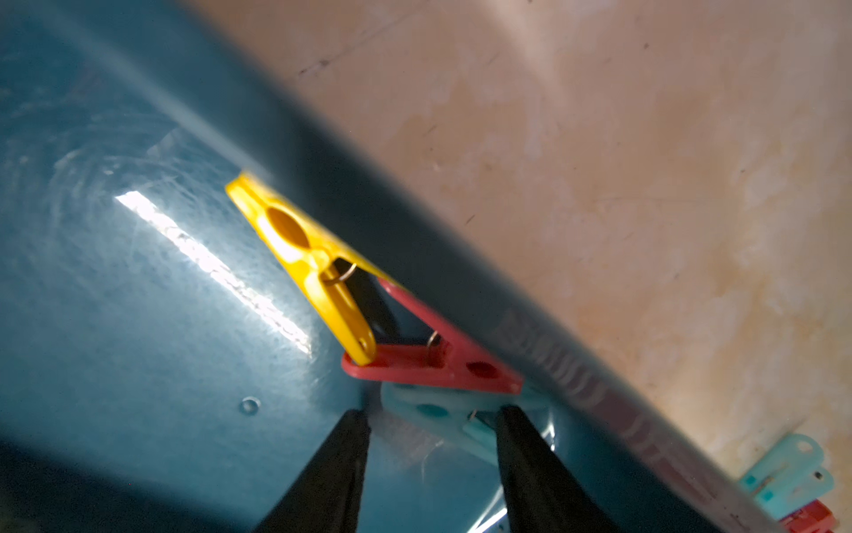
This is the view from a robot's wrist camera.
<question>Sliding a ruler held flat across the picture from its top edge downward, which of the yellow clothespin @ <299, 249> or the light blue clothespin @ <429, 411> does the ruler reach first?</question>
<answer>the yellow clothespin</answer>
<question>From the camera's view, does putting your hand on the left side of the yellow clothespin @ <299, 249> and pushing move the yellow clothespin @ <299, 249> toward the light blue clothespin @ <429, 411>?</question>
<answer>yes</answer>
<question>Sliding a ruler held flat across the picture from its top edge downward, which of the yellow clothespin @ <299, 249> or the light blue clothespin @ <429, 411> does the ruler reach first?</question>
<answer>the yellow clothespin</answer>
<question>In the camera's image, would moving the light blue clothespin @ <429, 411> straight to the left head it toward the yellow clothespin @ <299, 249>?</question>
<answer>yes</answer>
